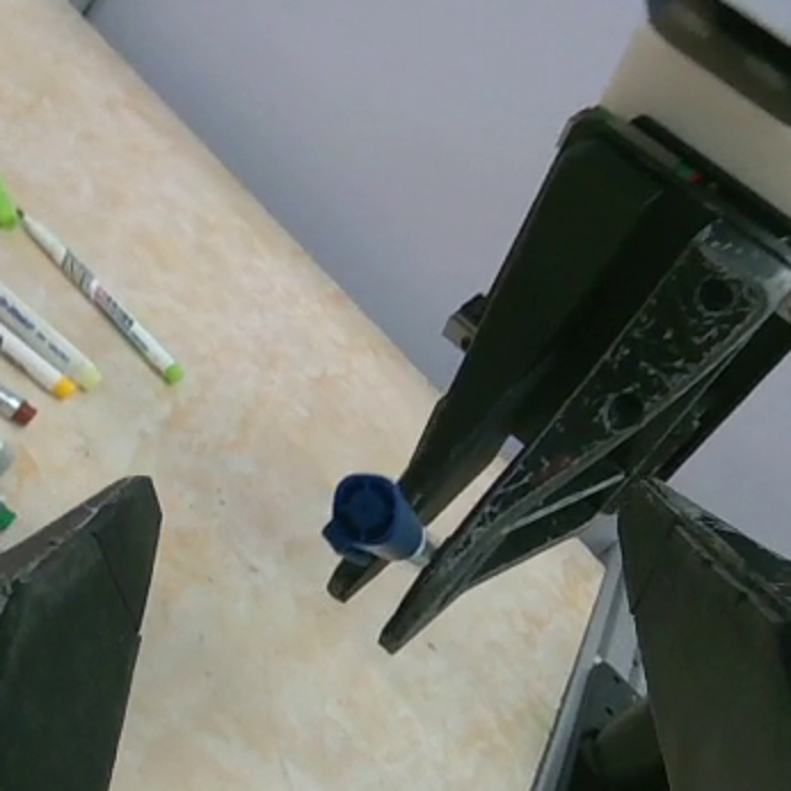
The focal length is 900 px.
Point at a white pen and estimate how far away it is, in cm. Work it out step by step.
Location: (65, 259)
Endpoints: (19, 210), (178, 378)
Size in the image = √((178 - 19)² + (378 - 210)²) = 231 px
Real size ≈ 13.3 cm
Distance from the camera = focal length · real size / size in the image = 900 · 13.3 / 231 = 51.8 cm
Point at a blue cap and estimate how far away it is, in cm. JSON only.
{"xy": [376, 522], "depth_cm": 14.6}
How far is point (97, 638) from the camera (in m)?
0.115
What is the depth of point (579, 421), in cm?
20.5
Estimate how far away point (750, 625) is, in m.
0.091
